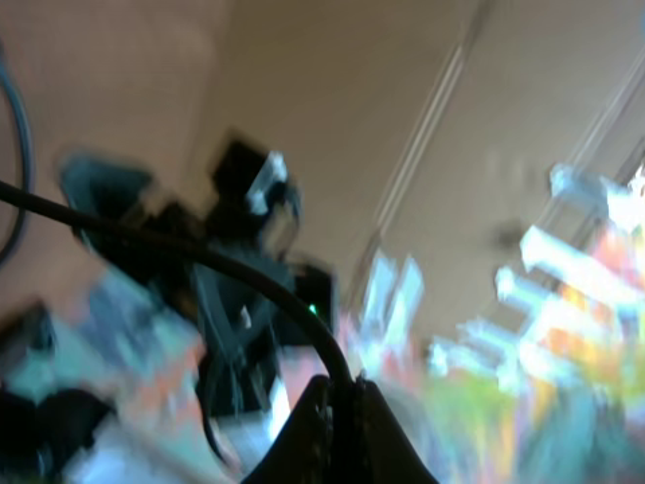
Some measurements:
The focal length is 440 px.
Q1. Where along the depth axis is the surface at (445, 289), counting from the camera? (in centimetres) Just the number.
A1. 99.7

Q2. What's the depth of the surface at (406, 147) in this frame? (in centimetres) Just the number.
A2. 86.8

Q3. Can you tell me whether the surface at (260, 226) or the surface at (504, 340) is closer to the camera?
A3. surface at (260, 226)

